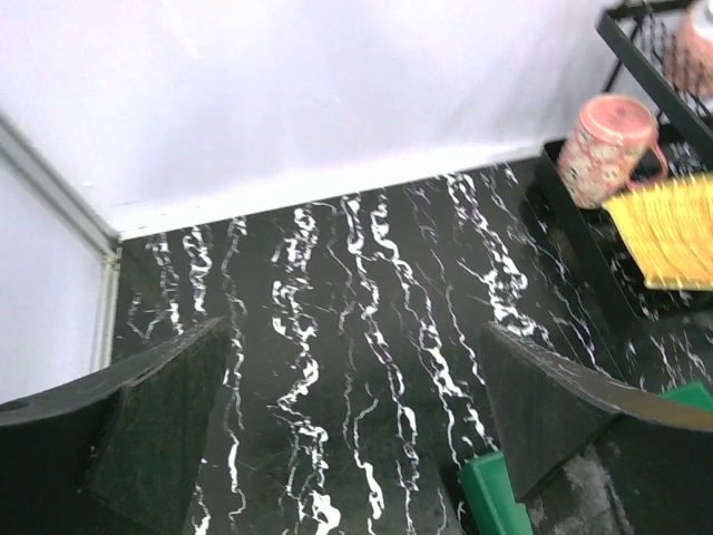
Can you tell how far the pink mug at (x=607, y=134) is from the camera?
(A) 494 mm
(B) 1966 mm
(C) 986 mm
A

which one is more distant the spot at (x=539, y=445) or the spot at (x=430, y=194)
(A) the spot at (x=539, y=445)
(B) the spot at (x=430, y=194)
B

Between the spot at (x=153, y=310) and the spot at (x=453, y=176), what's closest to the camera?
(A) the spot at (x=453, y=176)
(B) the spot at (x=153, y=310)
B

